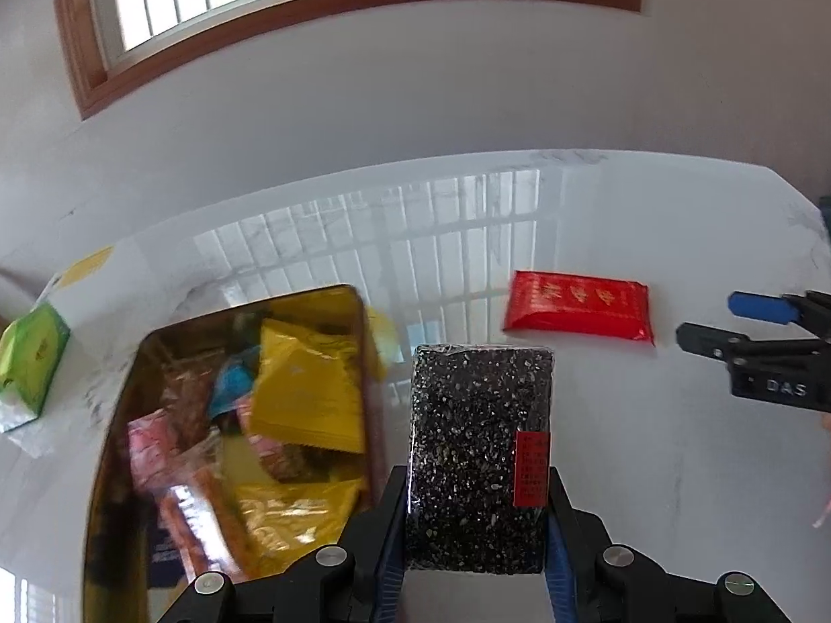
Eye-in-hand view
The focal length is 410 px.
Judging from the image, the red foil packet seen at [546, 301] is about 10.4 cm long.
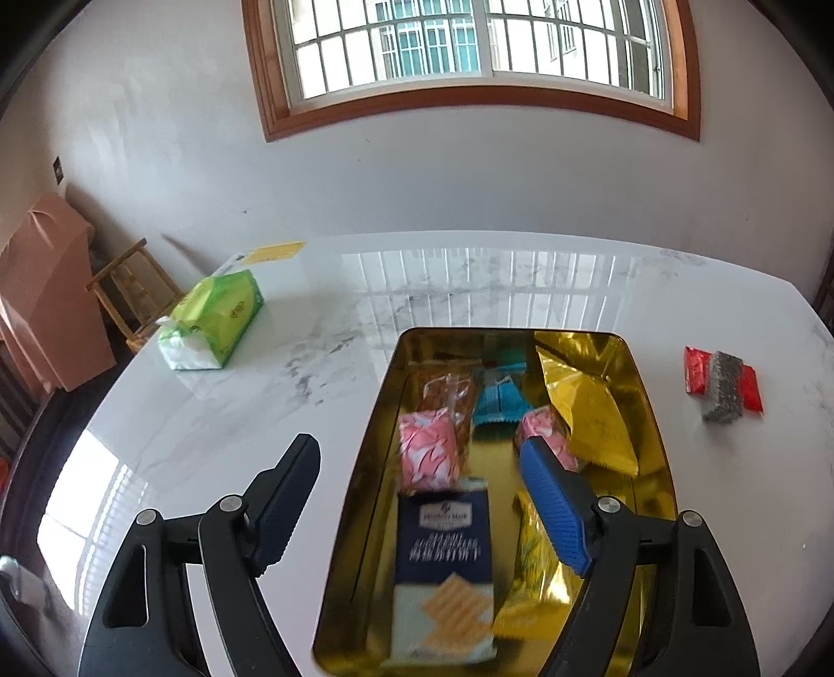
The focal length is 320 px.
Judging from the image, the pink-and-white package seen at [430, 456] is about 4.6 cm long.
